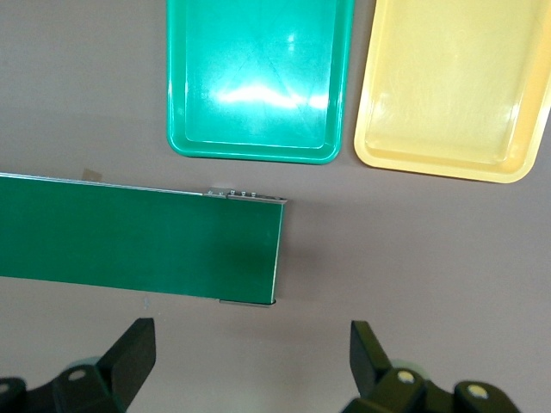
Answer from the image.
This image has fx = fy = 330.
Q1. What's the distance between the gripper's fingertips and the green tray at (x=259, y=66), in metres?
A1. Around 0.416 m.

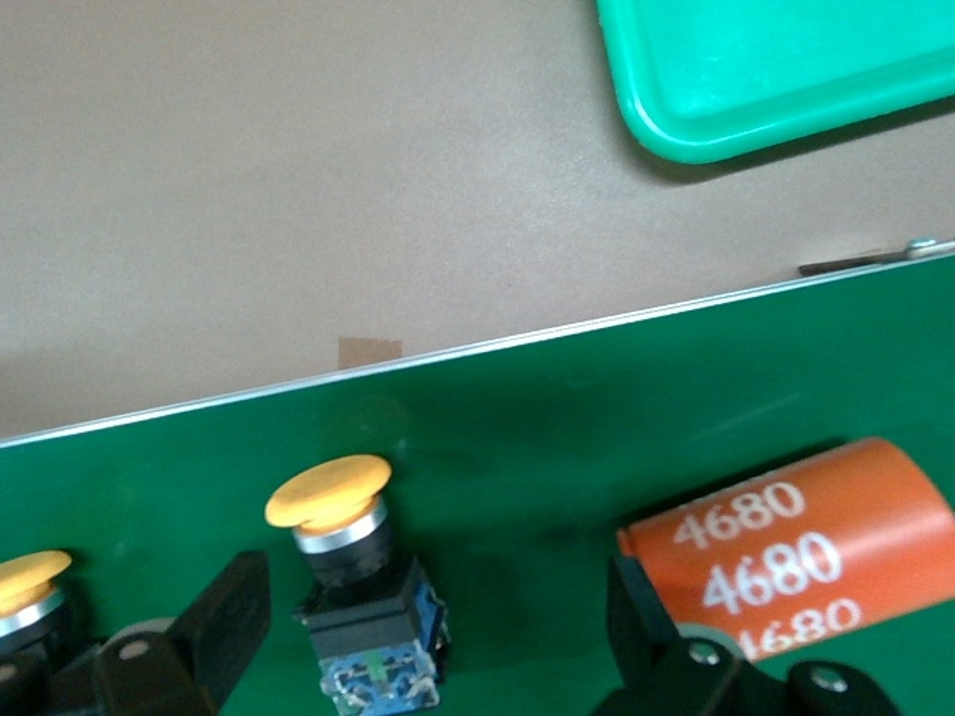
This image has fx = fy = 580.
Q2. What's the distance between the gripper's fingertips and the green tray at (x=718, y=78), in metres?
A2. Around 0.216 m.

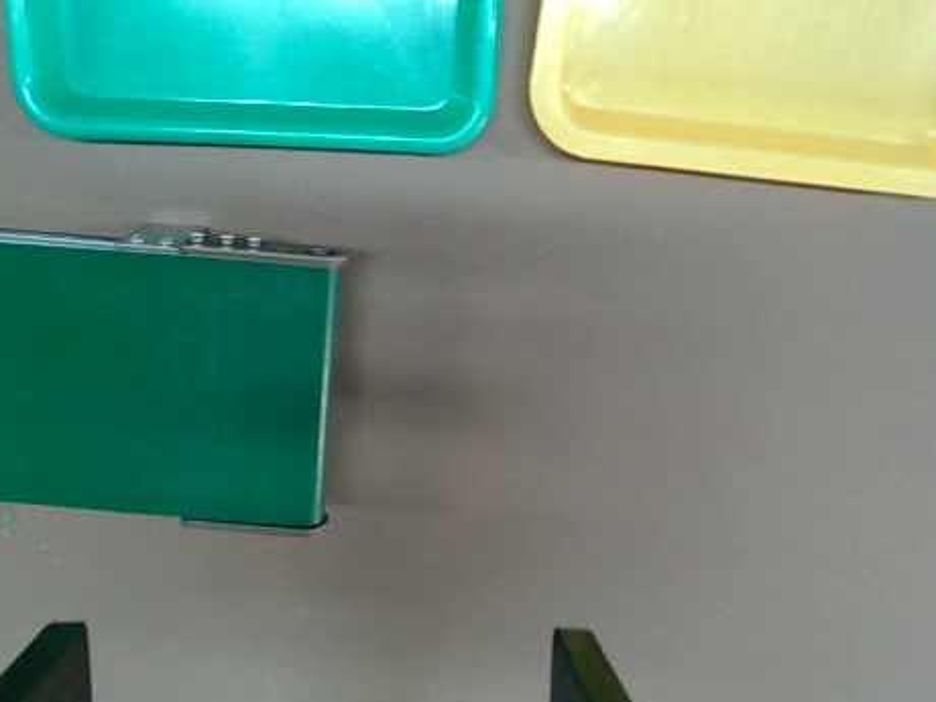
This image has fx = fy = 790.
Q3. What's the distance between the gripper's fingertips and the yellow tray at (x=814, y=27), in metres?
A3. Around 0.424 m.

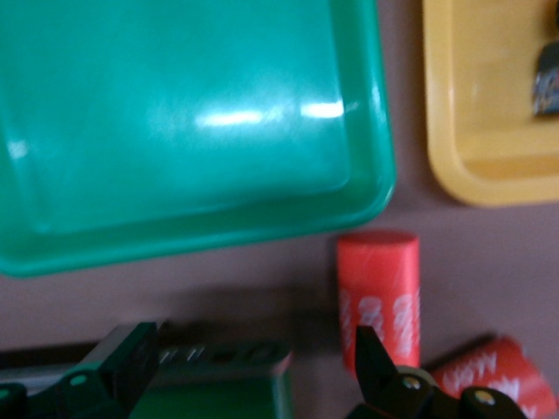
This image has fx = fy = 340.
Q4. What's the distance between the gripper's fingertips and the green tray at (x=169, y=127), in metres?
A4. Around 0.135 m.

